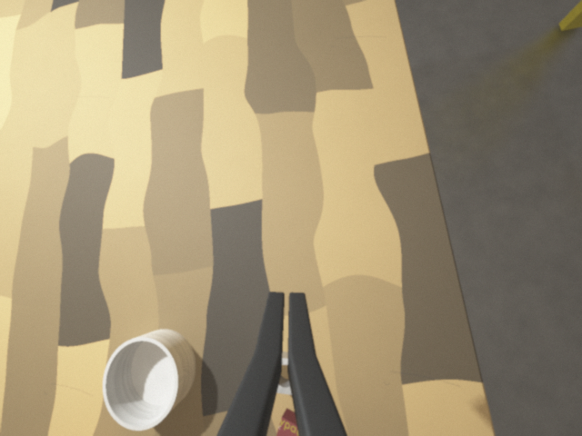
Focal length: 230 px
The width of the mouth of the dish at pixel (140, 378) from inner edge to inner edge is 6.2 cm.
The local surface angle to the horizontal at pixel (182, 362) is 88 degrees.
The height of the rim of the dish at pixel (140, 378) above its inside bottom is 2.5 cm.
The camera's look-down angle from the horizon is 76 degrees.
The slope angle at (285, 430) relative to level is 9 degrees.
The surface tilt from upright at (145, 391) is 90 degrees.
